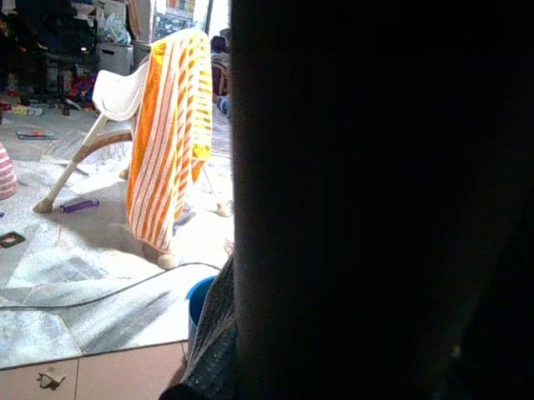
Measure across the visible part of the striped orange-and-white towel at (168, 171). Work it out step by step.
Actual span ≈ 79.4 cm
Edges: (159, 250), (186, 29)
Apparent span = √((186 − 159)² + (250 − 29)²) = 223 px
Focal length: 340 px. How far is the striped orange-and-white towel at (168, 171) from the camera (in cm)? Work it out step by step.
Depth = focal length × actual span ÷ apparent span = 340 × 79.4 ÷ 223 = 121.1 cm
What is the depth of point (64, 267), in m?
1.191
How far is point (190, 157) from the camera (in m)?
1.336
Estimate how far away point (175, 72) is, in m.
1.121
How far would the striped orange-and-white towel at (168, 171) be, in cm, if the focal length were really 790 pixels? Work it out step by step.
Depth = focal length × actual span ÷ apparent span = 790 × 79.4 ÷ 223 = 281.3 cm
